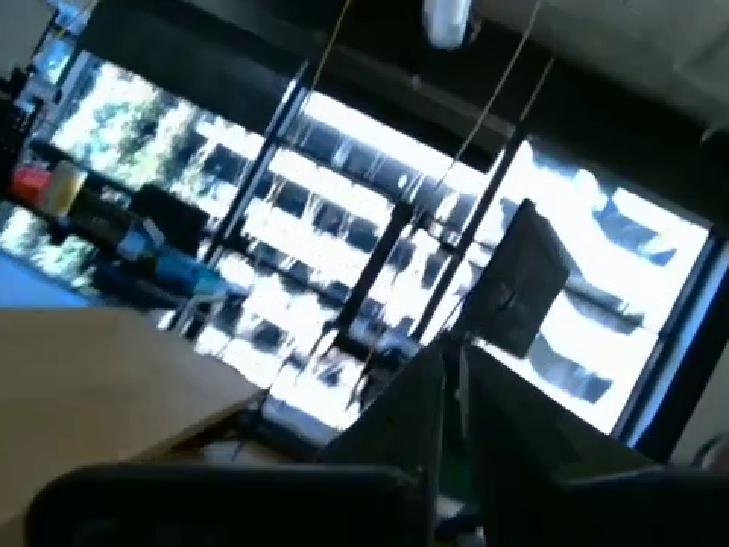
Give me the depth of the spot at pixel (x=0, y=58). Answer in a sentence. From where the picture was taken, the spot at pixel (x=0, y=58) is about 2.85 m away.
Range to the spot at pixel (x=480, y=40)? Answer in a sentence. Seen from the camera, the spot at pixel (x=480, y=40) lies at a depth of 3.10 m.
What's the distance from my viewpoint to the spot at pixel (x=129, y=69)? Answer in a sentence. The distance between the lens and the spot at pixel (x=129, y=69) is 3.26 m.
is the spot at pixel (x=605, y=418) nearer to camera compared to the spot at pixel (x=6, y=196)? No
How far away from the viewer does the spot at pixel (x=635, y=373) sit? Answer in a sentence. From the lens, the spot at pixel (x=635, y=373) is about 3.14 m away.
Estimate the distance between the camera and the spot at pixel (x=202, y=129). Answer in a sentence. The depth of the spot at pixel (x=202, y=129) is 3.24 m.
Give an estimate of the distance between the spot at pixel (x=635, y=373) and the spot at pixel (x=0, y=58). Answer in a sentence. In the real scene, the spot at pixel (x=635, y=373) and the spot at pixel (x=0, y=58) are separated by 4.24 m, point to point.
